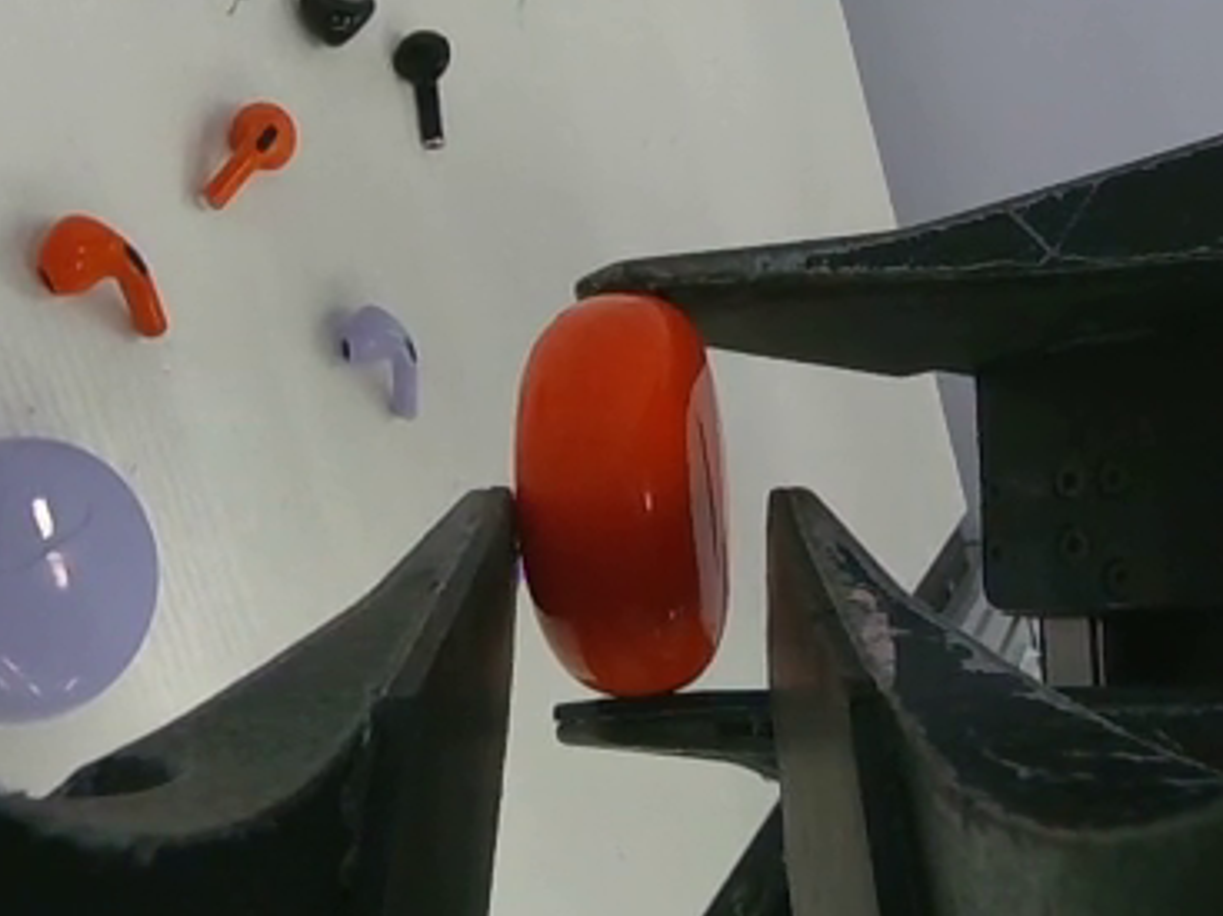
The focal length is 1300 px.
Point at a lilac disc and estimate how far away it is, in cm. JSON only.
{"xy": [18, 574], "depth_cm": 21.7}
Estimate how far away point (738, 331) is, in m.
0.181
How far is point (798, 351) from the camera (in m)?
0.192
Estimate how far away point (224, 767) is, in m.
0.073
